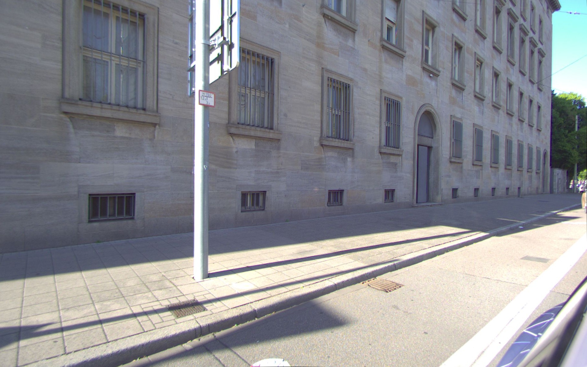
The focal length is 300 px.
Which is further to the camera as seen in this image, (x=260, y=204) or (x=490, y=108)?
(x=490, y=108)

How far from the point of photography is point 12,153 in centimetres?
506

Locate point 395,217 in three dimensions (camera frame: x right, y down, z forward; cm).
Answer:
(353, 122, 1016)

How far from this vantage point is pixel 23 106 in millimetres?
5136

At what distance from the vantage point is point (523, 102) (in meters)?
26.0

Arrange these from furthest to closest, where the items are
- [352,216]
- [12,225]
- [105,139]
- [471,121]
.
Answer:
[471,121] → [352,216] → [105,139] → [12,225]

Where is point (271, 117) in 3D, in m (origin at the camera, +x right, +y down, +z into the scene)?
(-0.53, -1.70, 8.64)

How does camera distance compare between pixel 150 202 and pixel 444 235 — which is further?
pixel 444 235

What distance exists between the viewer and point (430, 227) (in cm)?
865

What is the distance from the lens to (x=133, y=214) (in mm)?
6353

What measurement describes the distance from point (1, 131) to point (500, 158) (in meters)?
25.4

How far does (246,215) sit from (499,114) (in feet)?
70.1

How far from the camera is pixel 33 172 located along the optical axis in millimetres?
5210

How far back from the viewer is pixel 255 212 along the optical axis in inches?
321

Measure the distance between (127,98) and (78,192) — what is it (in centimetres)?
206

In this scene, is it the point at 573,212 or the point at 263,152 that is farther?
the point at 573,212

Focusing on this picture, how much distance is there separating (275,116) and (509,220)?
908 centimetres

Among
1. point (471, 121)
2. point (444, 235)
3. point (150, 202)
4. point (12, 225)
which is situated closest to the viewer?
point (12, 225)

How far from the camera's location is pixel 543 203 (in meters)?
17.9

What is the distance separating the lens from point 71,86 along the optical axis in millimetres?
5534

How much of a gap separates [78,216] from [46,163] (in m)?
1.06

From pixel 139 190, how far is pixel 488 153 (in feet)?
69.7

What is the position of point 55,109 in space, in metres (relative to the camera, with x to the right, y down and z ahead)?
(-4.17, -1.21, 5.42)
